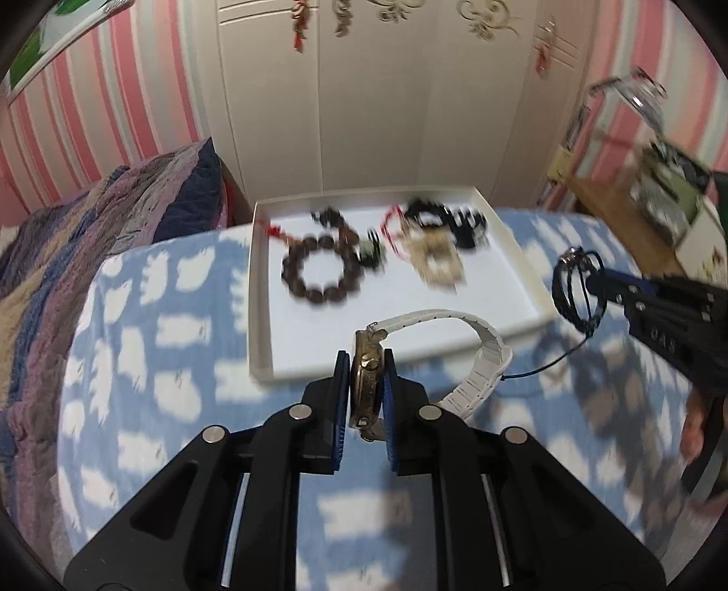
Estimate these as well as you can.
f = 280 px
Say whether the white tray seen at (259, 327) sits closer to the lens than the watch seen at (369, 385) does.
no
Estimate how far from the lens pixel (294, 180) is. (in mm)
Looks like 1019 millimeters.
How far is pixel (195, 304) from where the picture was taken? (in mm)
281 millimeters.
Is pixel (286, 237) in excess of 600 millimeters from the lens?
no
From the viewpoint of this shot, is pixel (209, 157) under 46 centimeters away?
no
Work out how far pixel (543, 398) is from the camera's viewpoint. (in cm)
Roughly 24.1 centimeters from the viewpoint.
